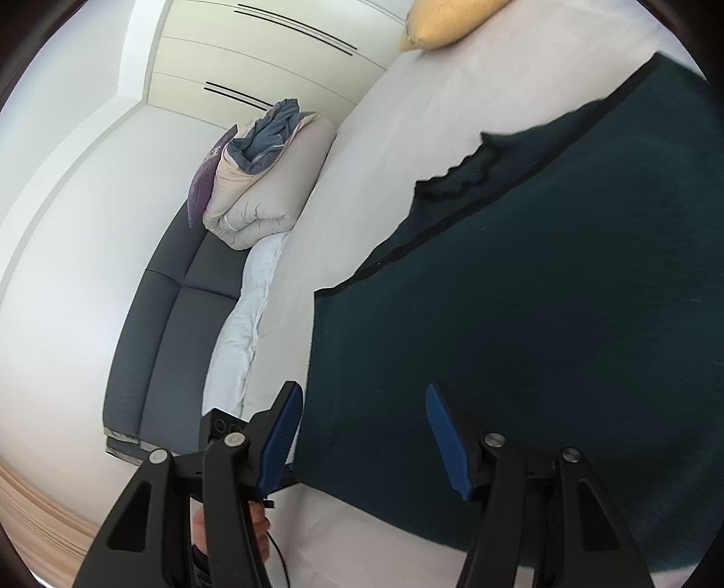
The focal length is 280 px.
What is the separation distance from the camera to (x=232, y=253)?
1423 mm

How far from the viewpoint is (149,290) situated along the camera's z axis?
115.3 cm

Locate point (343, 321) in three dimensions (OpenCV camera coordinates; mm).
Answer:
(-20, 14, 316)

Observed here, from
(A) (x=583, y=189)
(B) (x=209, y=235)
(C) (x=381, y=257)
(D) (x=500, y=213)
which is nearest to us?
(A) (x=583, y=189)

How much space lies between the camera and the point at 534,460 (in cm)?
6.3

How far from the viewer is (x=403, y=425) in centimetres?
18.0

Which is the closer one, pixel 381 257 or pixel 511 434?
pixel 511 434

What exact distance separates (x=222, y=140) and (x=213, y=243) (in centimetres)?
60.0

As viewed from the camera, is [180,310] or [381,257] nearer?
[381,257]

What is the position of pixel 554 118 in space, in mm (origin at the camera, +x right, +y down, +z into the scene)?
(153, -150, 136)

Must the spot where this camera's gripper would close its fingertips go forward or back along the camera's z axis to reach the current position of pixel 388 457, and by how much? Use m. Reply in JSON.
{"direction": "forward", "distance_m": 0.050}

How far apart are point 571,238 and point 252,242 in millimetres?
1414

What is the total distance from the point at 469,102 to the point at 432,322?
281mm

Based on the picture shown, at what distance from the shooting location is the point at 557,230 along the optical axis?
124 mm

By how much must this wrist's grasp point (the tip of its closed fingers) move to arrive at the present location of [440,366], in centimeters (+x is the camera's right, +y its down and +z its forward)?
(5.1, 0.1, 4.3)

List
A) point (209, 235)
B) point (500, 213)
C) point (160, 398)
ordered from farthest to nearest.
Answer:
1. point (209, 235)
2. point (160, 398)
3. point (500, 213)

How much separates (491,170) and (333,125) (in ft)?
4.380

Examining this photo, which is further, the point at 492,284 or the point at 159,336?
the point at 159,336

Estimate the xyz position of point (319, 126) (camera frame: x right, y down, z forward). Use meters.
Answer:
(-0.198, -0.877, 1.108)

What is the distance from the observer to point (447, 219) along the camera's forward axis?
0.217 metres

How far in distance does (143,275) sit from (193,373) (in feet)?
2.049

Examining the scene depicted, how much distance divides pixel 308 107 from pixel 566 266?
2.416m

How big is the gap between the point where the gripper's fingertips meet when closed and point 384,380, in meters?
0.091

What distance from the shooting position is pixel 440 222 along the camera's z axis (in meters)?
0.224

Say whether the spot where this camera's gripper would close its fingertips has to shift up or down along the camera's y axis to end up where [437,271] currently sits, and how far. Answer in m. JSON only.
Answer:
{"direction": "up", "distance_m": 0.066}

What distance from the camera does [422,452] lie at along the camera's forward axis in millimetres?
156

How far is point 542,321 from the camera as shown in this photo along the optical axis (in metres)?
0.124
